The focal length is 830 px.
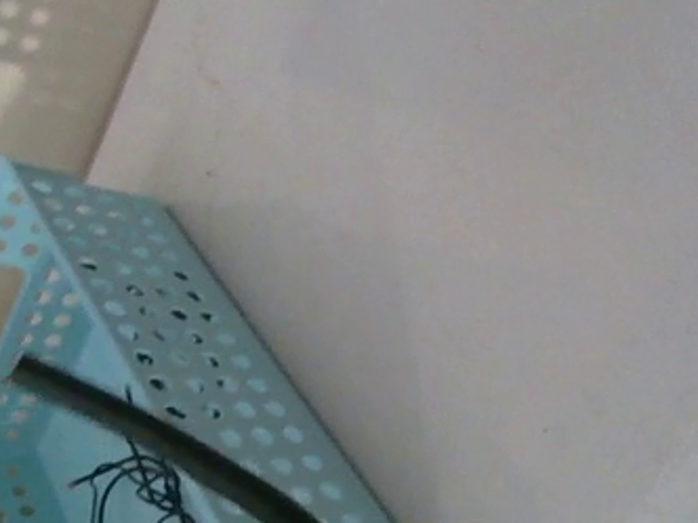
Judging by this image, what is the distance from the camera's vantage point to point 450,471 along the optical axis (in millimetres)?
302

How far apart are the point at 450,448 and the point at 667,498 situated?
3.35 inches

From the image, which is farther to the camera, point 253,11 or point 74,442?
point 74,442

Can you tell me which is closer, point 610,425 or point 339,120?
point 610,425

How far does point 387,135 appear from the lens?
0.34 meters

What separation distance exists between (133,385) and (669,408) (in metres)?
0.19

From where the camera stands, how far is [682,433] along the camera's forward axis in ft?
0.79

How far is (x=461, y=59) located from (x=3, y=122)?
1.026 ft

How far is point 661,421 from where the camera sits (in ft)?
0.81

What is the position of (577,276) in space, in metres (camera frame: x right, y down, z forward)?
(0.077, 0.005, 0.271)

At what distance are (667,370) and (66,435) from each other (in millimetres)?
368

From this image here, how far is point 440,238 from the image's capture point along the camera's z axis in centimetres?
31.5

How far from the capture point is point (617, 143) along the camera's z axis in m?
0.27

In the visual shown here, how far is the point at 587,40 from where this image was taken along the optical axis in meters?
0.28

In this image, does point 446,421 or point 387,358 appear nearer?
point 446,421

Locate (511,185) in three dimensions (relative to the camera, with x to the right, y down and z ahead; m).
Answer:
(0.059, -0.027, 0.293)

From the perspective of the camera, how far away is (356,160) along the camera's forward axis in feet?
1.16
